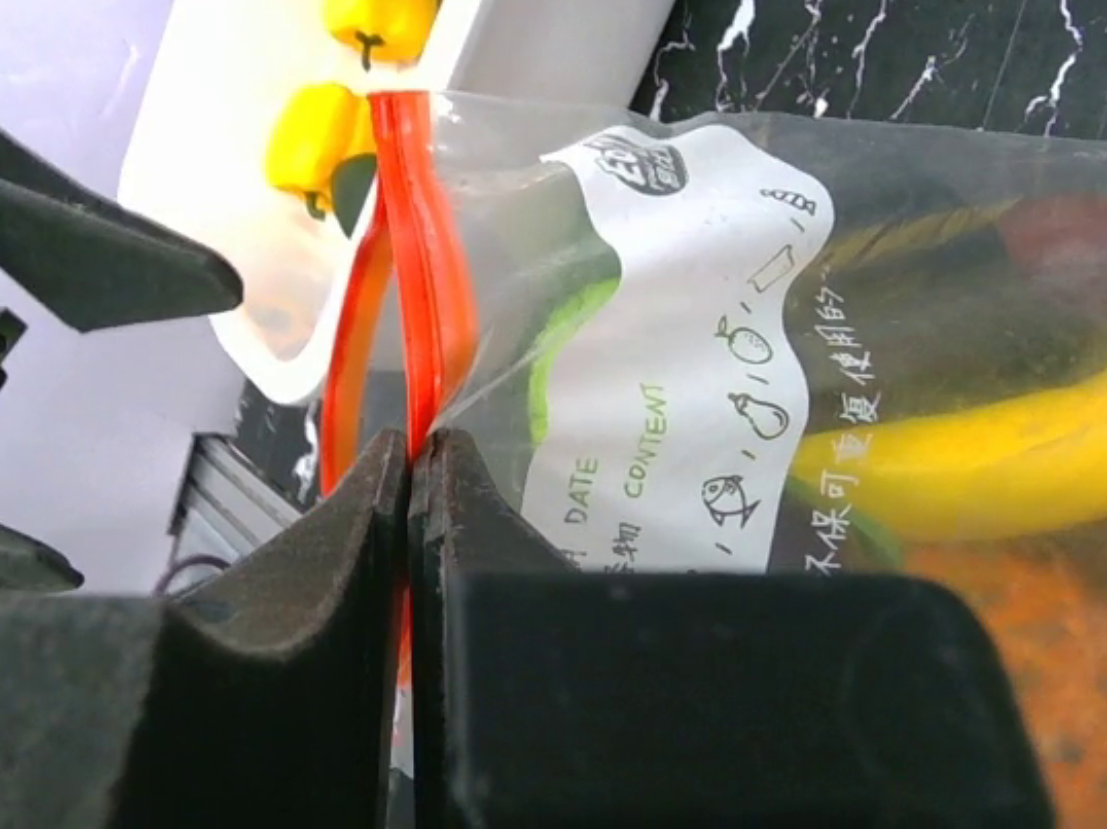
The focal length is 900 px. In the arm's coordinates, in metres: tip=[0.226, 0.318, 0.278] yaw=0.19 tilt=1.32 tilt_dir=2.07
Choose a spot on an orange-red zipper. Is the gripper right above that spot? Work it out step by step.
Orange-red zipper: at (424, 276)
Spot straight below the gripper: (993, 529)
Gap right in the image ~ 0.013 m (measured parallel to the ground, though from here the point appears left of the landing spot)
Gap up in the image ~ 0.025 m
Image right, in the arm's axes = (cos(yaw), sin(yaw)) = (cos(0.19), sin(0.19)) = (0.982, 0.189)
Image up, in the arm's axes = (-sin(yaw), cos(yaw)) = (-0.189, 0.982)
Move = gap right * image right + gap up * image up = 0.013 * (0.982, 0.189) + 0.025 * (-0.189, 0.982) = (0.008, 0.027) m
New position = tip + move = (0.226, 0.318) + (0.008, 0.027) = (0.234, 0.345) m
Distance to move = sqrt(0.008**2 + 0.027**2) = 0.028 m
Lined up (within 0.02 m)? 0.028 >= 0.02, so no
